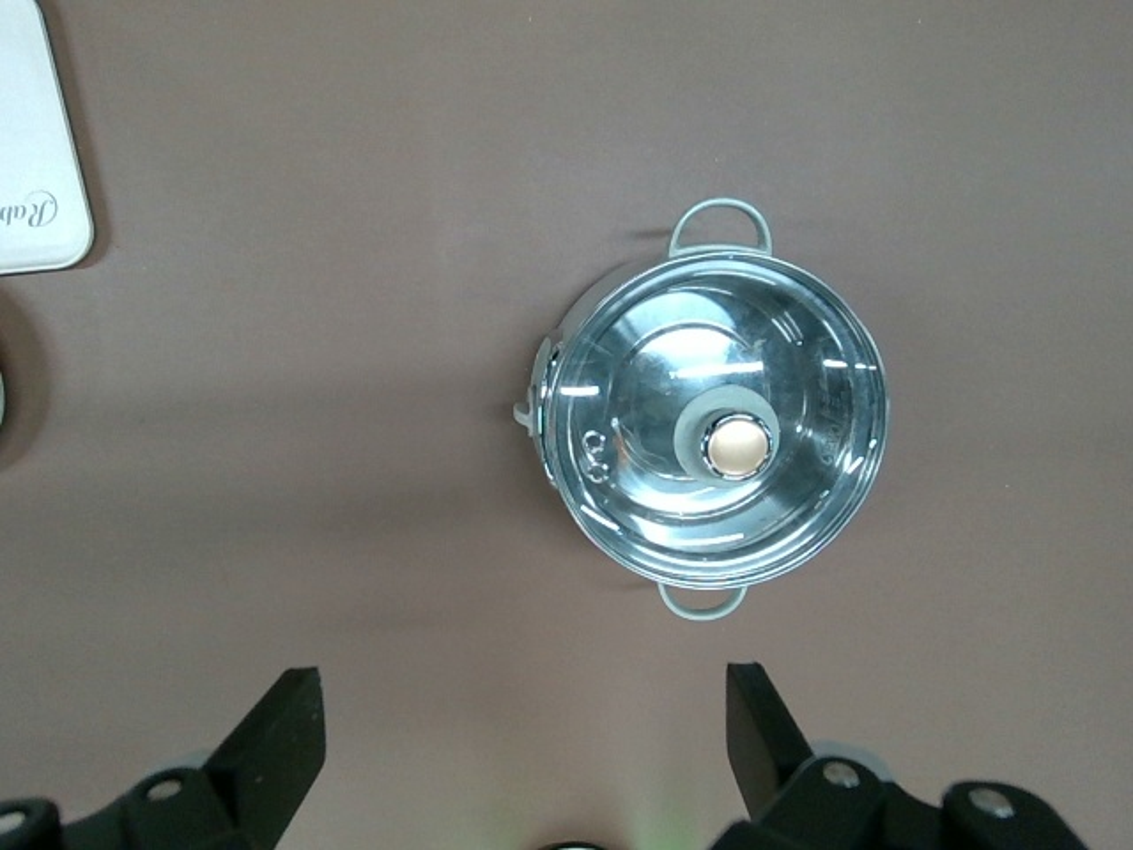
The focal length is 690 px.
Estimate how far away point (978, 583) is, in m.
0.639
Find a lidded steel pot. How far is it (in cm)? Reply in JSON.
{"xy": [719, 436], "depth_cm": 43.4}
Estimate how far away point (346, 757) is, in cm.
66.0
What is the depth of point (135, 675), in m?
0.639
